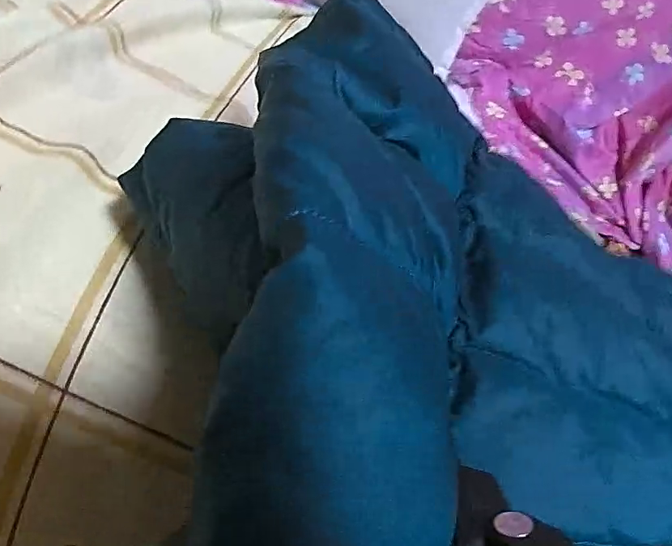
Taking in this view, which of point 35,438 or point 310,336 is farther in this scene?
point 35,438

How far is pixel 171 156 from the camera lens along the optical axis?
160 millimetres

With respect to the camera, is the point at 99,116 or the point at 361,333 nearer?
the point at 361,333

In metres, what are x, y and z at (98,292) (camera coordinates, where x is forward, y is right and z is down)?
(0.162, -0.084, 0.006)

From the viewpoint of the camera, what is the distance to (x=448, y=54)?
598 millimetres

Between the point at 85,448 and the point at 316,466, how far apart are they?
0.316ft

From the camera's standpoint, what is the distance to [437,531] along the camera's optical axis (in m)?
0.070

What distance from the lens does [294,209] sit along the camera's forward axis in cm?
10.6

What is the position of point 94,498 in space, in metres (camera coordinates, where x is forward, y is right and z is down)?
(0.121, -0.071, 0.064)

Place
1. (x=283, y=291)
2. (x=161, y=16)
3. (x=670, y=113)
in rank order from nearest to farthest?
(x=283, y=291) → (x=161, y=16) → (x=670, y=113)

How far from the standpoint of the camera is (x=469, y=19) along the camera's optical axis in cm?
57.5

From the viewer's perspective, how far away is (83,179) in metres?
0.185

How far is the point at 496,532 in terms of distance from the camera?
71 millimetres

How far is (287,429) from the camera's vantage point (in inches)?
2.87

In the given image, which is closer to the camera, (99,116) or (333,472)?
(333,472)

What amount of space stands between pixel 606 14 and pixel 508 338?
803mm

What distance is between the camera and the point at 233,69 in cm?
30.4

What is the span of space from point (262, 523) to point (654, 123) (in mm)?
1013

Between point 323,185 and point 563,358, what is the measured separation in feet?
0.396

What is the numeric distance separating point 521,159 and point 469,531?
74.6 cm

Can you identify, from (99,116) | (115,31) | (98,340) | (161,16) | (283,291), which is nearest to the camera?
(283,291)

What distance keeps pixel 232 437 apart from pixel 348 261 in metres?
0.042

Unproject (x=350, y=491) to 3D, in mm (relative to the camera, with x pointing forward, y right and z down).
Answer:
(68, 2, 32)
